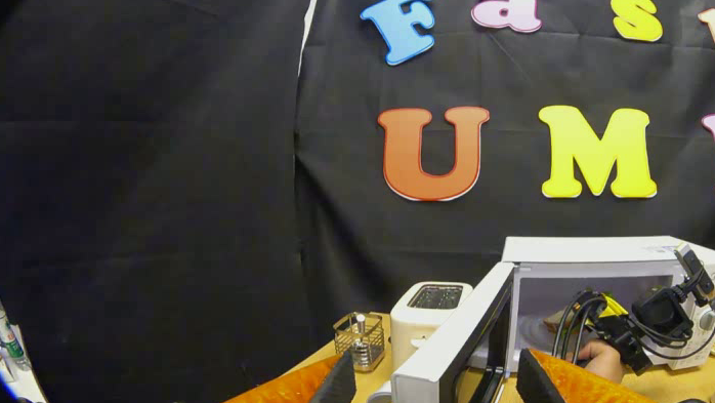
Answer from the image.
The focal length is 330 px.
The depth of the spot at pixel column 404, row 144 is 88 centimetres.
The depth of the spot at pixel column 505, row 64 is 80 centimetres.
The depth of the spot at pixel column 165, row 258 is 68 centimetres.
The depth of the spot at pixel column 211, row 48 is 74 centimetres.
